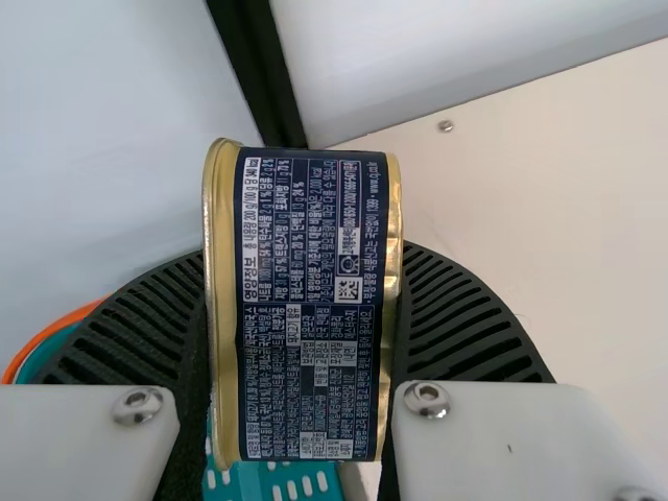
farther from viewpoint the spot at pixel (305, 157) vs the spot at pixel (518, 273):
the spot at pixel (518, 273)
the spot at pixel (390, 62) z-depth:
40.1 cm
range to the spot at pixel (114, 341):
8.7 cm
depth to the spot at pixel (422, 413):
6.4 cm
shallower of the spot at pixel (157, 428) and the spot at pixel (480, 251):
the spot at pixel (157, 428)
